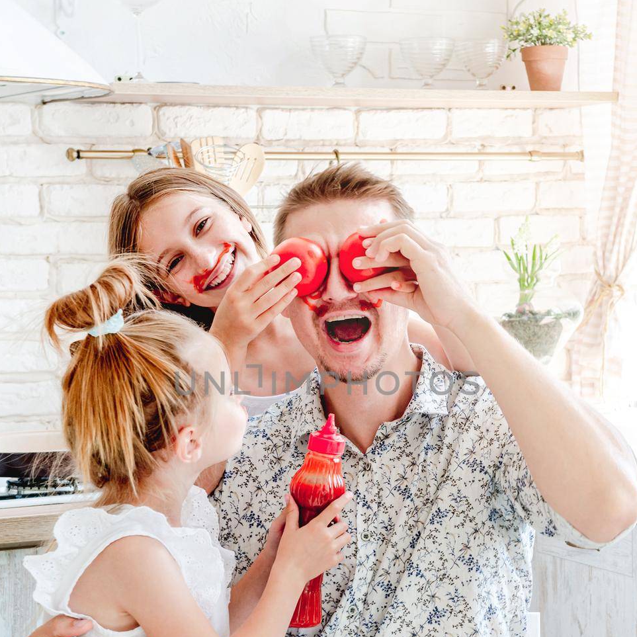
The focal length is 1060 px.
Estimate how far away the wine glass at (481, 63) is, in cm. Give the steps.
Edges: (481, 38), (481, 88)
Physical size ≈ 14.5 cm
Apparent size = 88 − 38 = 50 px
Depth = focal length × physical size / apparent size = 1060 × 14.5 / 50 = 307.4 cm
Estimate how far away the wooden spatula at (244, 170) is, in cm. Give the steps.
Edges: (253, 142), (242, 196)
Physical size ≈ 14.2 cm
Apparent size = √((253 − 242)² + (196 − 142)²) = 55 px
Depth = focal length × physical size / apparent size = 1060 × 14.2 / 55 = 273.7 cm
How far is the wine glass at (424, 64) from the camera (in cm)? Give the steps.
Edges: (400, 47), (454, 47)
Physical size ≈ 15.1 cm
Apparent size = 454 − 400 = 54 px
Depth = focal length × physical size / apparent size = 1060 × 15.1 / 54 = 296.4 cm
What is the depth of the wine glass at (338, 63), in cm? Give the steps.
Edges: (310, 44), (366, 44)
Physical size ≈ 15.1 cm
Apparent size = 366 − 310 = 56 px
Depth = focal length × physical size / apparent size = 1060 × 15.1 / 56 = 285.8 cm
